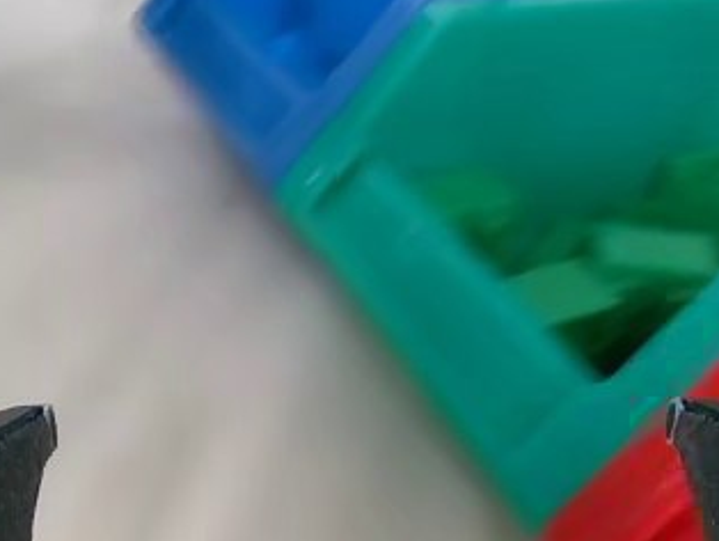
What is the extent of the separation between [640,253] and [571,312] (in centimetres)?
3.4

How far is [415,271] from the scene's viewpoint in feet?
0.700

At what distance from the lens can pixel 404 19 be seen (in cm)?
23.3

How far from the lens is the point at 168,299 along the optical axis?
0.855ft

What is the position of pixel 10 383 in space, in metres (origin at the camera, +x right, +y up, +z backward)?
(-0.090, -0.029, -0.227)

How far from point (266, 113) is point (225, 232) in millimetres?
46

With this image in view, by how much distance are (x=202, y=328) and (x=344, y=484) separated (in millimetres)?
67

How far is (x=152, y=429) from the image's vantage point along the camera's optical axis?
0.717 ft

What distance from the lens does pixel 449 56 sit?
0.230m

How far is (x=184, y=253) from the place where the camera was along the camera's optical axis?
0.279 metres

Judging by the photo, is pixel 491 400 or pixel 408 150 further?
pixel 408 150

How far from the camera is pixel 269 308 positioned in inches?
10.24

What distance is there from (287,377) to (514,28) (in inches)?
4.17

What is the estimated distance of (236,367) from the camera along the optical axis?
0.784ft

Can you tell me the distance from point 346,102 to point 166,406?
9.0 cm

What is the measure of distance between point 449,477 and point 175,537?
0.215 feet

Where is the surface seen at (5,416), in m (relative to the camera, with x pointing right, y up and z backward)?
(-0.037, -0.015, -0.092)

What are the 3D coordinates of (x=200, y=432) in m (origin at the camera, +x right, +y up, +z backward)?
(-0.039, -0.040, -0.219)

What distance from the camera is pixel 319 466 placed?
8.40 inches
